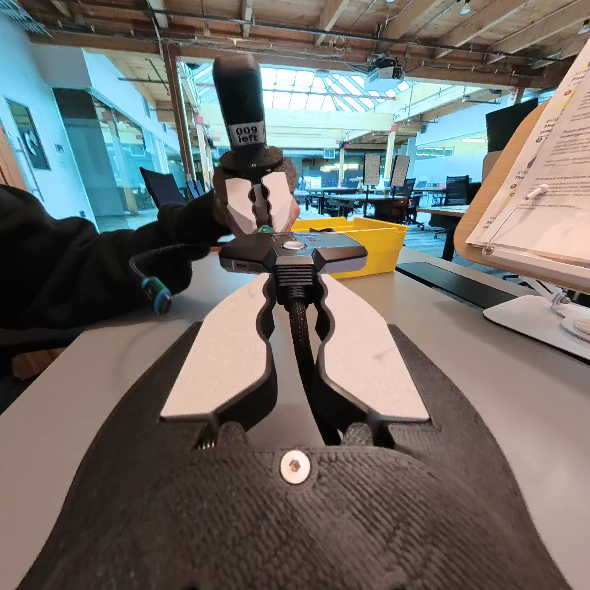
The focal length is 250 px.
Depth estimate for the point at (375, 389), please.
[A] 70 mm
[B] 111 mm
[A] 70 mm
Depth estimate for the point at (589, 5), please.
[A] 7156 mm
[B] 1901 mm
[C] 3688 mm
[C] 3688 mm
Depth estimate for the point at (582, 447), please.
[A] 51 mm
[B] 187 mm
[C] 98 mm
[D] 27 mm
[B] 187 mm
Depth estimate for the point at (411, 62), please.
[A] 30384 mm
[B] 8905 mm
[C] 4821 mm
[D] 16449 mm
[C] 4821 mm
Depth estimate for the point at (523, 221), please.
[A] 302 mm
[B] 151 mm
[A] 302 mm
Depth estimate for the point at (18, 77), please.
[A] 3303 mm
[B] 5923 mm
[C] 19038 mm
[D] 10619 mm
[A] 3303 mm
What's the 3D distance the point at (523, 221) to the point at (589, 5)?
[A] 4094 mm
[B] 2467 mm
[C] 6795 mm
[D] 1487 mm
[C] 6795 mm
